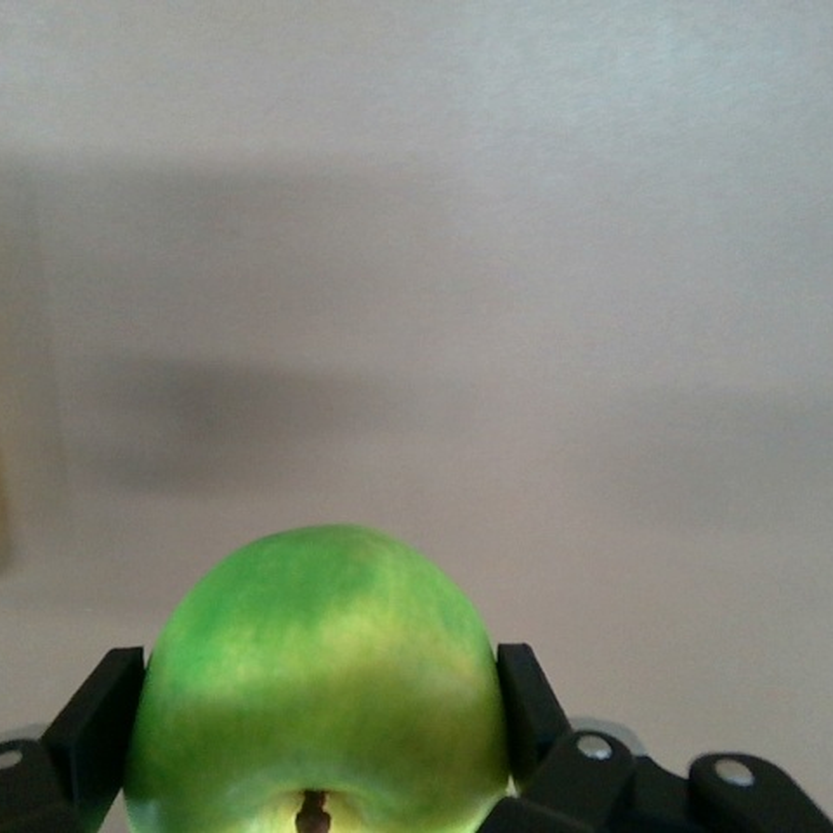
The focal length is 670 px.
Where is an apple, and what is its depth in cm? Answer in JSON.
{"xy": [320, 695], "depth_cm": 11.8}
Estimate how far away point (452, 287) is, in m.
0.339
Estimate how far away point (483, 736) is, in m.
0.128
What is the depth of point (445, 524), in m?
0.396
